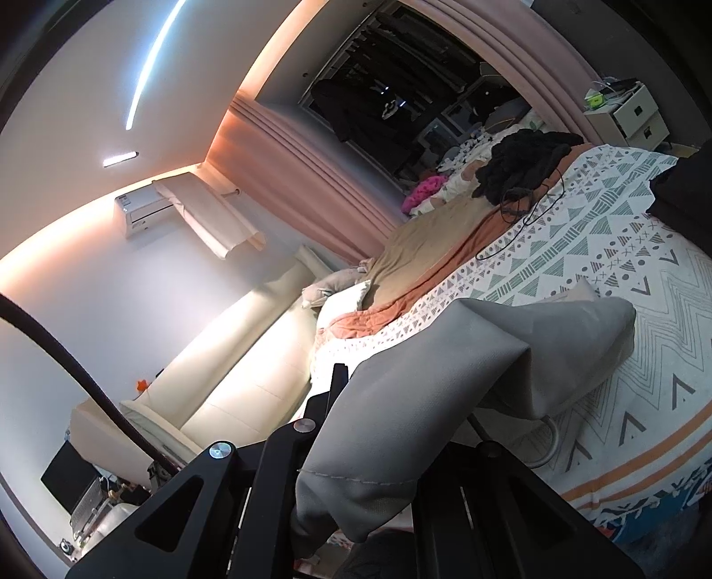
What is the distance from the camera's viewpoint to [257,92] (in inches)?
63.09

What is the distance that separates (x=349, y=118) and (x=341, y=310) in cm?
153.4

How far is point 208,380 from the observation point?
1.28 m

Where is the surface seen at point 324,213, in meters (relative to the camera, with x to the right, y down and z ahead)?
(-0.258, -0.703, 2.071)

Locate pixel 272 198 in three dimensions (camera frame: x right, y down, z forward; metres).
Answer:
(-0.692, -0.869, 2.116)

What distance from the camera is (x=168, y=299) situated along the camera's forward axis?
4.598ft

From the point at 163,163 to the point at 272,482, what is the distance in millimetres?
2166

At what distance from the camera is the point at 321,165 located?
1.81m

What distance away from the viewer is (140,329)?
1.20m

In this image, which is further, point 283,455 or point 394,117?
point 394,117

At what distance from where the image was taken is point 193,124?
139.5cm

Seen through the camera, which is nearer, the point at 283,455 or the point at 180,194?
the point at 283,455

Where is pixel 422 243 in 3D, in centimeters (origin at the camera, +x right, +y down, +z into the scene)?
(36.5, -35.9, 157.0)

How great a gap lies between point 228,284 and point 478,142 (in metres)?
2.11

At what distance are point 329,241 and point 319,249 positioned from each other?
16.4cm

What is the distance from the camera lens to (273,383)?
1.49 m

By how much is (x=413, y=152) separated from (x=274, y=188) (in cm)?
120.0

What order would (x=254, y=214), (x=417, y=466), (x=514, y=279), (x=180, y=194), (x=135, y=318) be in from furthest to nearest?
(x=254, y=214)
(x=180, y=194)
(x=135, y=318)
(x=514, y=279)
(x=417, y=466)

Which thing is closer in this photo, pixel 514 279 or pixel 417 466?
pixel 417 466

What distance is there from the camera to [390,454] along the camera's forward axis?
2.55 inches

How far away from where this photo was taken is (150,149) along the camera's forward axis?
1.22m

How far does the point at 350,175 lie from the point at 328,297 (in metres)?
0.92

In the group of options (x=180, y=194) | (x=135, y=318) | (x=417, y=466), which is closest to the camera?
(x=417, y=466)
